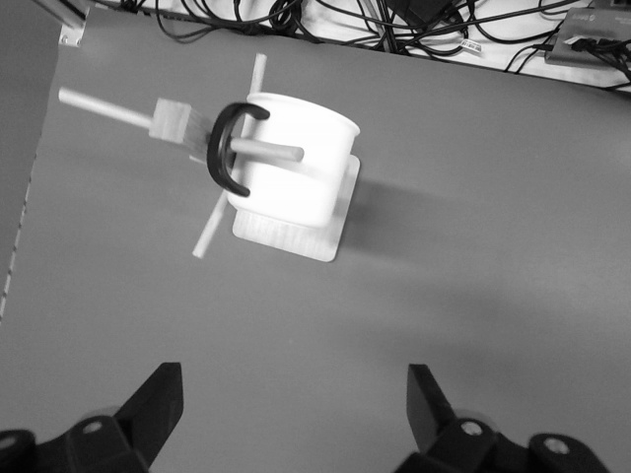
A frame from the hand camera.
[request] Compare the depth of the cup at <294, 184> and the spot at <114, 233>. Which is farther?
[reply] The spot at <114, 233>.
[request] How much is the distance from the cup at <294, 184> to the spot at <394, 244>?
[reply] Approx. 308 mm.
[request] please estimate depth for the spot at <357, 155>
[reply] Approx. 566 mm.
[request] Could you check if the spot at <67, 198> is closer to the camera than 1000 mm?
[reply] Yes.
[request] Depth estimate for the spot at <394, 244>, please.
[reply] Approx. 555 mm.
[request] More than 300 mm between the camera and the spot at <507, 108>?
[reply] Yes.
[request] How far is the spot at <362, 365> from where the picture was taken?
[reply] Approx. 555 mm.
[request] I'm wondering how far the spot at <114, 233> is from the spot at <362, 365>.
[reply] Approx. 442 mm.
